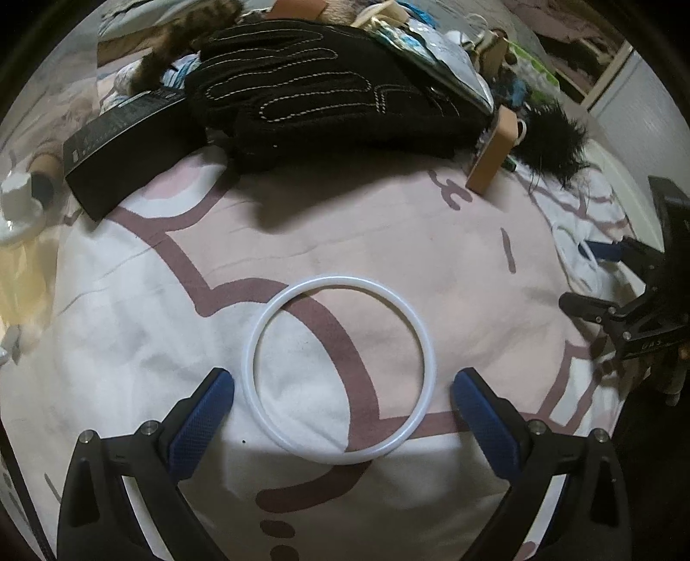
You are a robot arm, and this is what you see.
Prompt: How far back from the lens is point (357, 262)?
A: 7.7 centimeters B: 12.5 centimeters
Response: B

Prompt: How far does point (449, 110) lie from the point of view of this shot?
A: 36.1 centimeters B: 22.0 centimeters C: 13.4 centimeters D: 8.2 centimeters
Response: C

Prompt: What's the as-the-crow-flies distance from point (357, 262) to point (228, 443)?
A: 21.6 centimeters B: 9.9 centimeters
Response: B

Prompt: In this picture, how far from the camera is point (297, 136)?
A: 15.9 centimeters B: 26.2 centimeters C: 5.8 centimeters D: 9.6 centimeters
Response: D

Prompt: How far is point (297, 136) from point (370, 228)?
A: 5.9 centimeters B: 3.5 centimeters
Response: A

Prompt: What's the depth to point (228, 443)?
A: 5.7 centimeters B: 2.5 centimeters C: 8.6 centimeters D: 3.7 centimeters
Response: C

